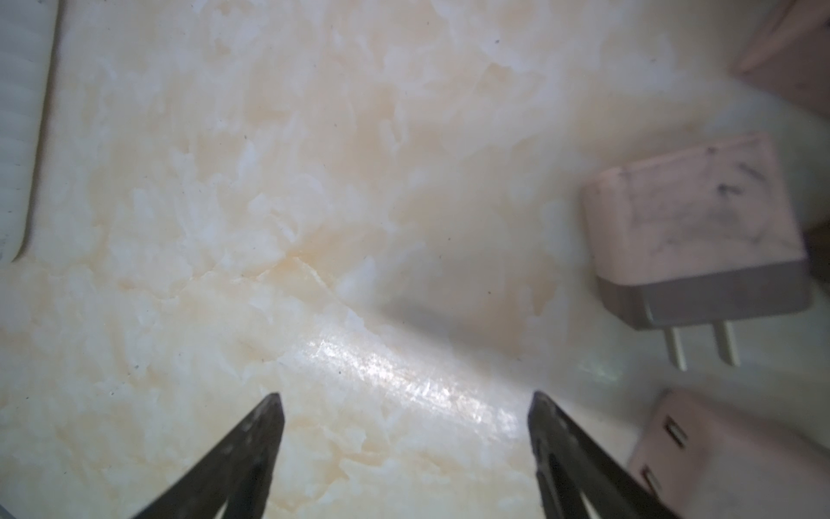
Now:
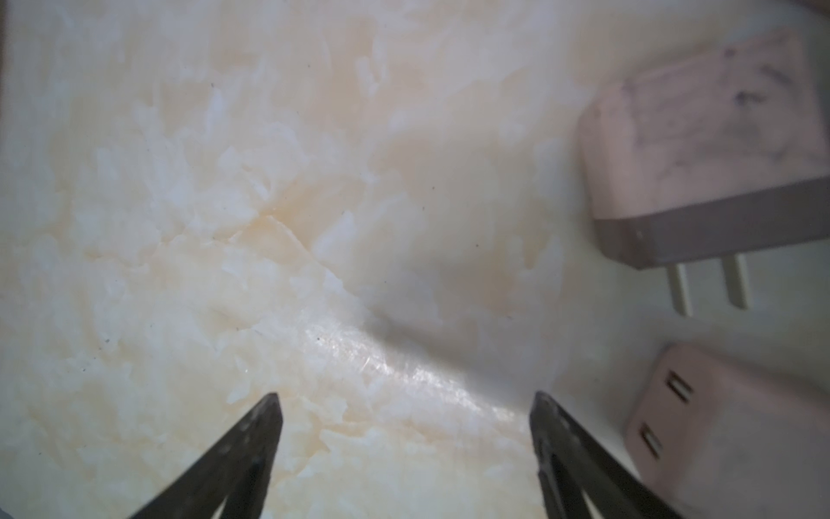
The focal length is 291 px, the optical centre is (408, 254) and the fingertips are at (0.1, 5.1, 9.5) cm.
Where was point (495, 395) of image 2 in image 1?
[506, 431]
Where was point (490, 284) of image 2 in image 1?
[502, 328]
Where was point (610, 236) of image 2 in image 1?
[611, 296]
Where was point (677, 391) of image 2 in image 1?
[674, 436]
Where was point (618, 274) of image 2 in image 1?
[619, 327]
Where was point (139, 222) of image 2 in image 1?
[171, 257]
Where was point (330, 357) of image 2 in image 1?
[351, 389]
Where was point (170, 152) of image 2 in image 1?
[203, 195]
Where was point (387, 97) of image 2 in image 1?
[407, 156]
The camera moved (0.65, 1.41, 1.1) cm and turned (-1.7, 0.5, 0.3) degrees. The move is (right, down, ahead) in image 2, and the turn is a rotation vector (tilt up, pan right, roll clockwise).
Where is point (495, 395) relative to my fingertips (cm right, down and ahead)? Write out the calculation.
Same point in image 1: (506, 431)
Lens distortion: small, but non-square pixels can throw off triangulation
Depth by eye ≈ 11.3 cm
Right of the camera ≈ 3.4 cm
Down from the camera ≈ 5.1 cm
Offset = (right, down, depth) − fingertips = (3.4, 5.1, 11.3) − (0.1, 5.1, 9.5) = (3.3, 0.0, 1.8) cm
If I closed now, would that point be between the fingertips? no
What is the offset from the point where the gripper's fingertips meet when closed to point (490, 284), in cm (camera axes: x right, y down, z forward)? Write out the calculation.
Same point in image 1: (502, 328)
Lens distortion: small, but non-square pixels can throw off triangulation
Depth by eye ≈ 10.9 cm
Right of the camera = (x − centre x) × depth / focal length = (490 − 408) × 10.9 / 291 = 3.1 cm
Down from the camera = (y − centre y) × depth / focal length = (284 − 254) × 10.9 / 291 = 1.1 cm
Offset = (right, down, depth) − fingertips = (3.1, 1.1, 10.9) − (0.1, 5.1, 9.5) = (3.0, -4.0, 1.4) cm
If I closed now, would that point be between the fingertips? no
